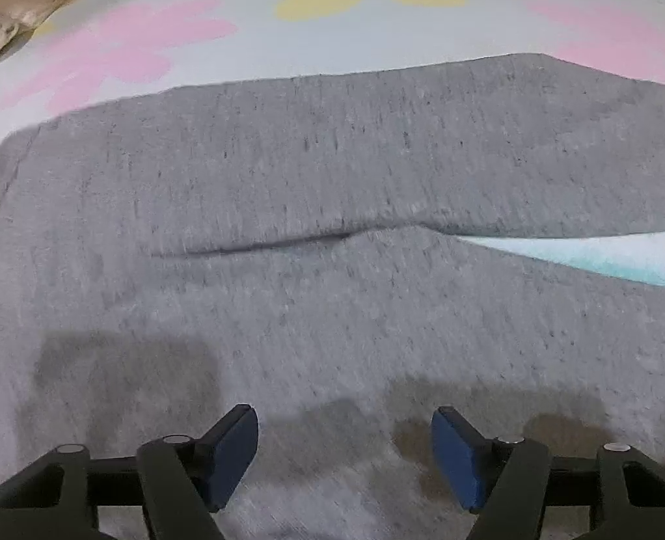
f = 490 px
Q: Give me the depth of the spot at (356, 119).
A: Roughly 0.315 metres from the viewpoint.
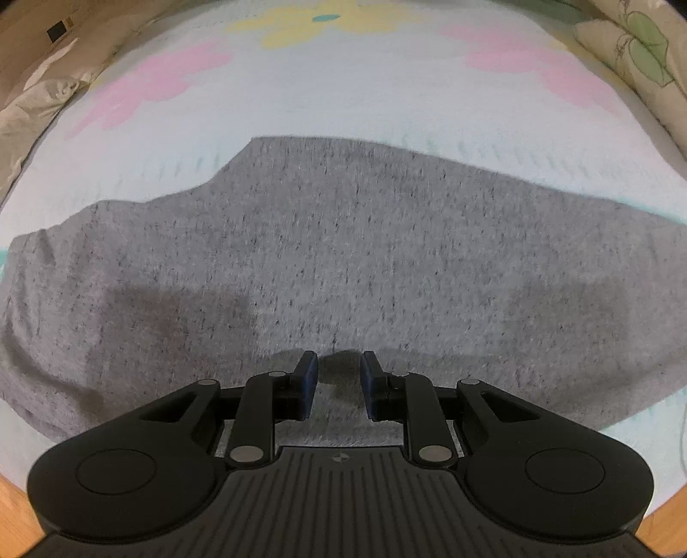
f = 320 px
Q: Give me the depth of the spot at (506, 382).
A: Roughly 0.159 metres from the viewpoint.
